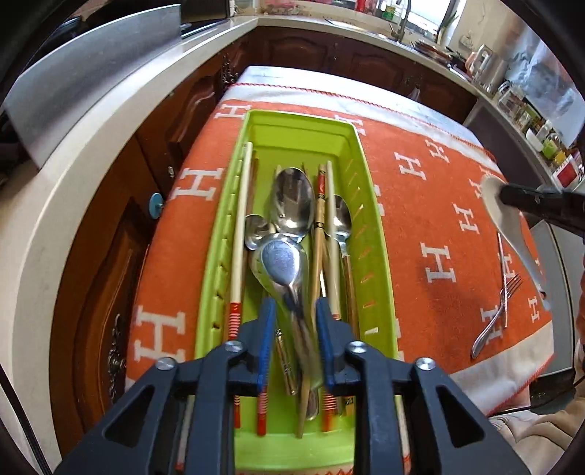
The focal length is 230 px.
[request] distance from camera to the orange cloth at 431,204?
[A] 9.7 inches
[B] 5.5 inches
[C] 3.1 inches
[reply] A
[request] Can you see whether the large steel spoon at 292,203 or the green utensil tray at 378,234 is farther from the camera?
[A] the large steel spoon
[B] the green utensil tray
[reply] A
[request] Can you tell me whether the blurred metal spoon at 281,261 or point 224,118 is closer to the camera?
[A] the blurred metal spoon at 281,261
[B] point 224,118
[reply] A
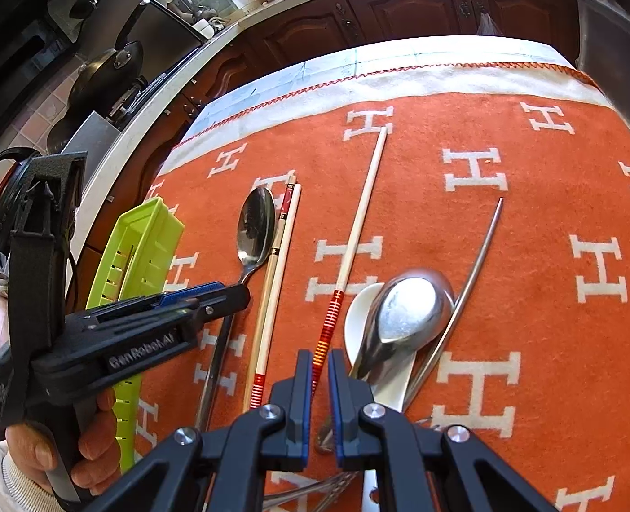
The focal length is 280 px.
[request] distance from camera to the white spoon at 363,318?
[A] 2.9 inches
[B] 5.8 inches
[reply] B
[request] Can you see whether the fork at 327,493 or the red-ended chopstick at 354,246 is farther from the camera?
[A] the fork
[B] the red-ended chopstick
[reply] B
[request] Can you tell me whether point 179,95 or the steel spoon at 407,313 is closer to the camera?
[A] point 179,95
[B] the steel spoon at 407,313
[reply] B
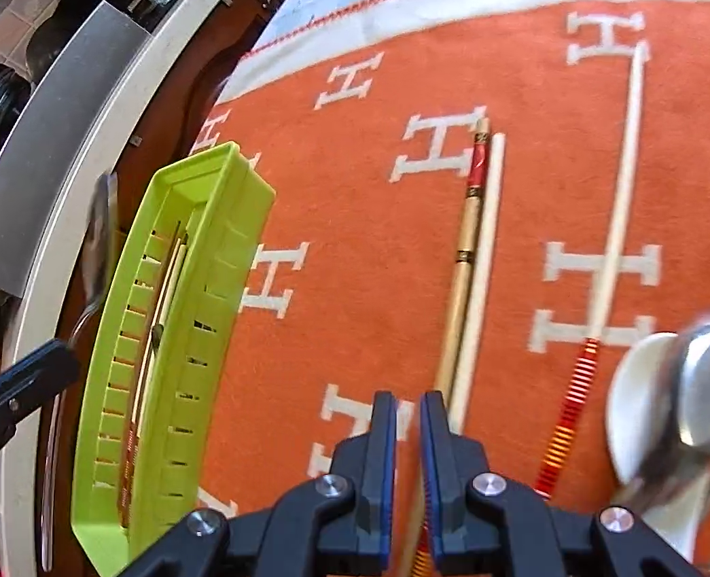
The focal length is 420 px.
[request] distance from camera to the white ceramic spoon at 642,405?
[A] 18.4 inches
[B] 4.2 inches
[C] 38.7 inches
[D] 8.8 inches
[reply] B
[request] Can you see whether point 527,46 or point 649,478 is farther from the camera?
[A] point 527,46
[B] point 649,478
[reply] A
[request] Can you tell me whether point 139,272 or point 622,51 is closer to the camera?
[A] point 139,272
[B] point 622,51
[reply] B
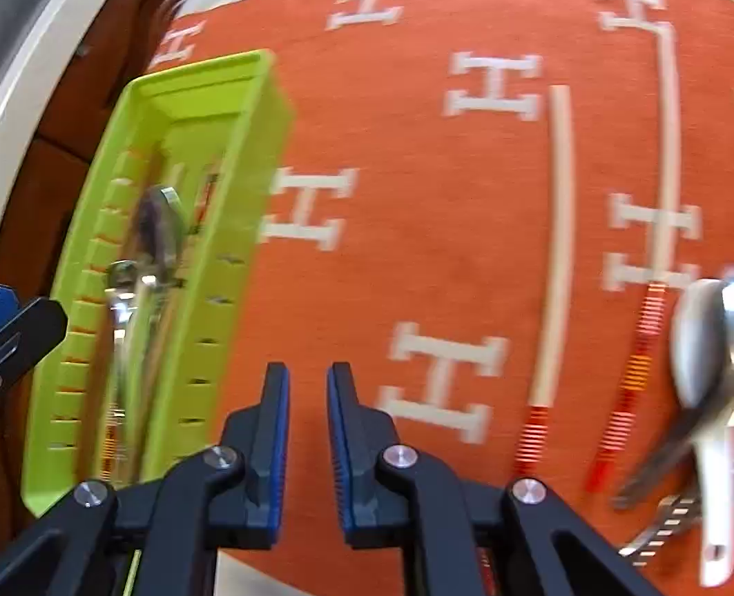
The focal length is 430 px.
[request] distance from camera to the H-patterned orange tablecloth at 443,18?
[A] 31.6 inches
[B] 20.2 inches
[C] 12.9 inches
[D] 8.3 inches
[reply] D
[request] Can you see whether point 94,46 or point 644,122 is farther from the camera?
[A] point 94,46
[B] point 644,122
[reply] A
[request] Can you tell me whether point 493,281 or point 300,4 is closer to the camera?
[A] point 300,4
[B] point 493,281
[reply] B
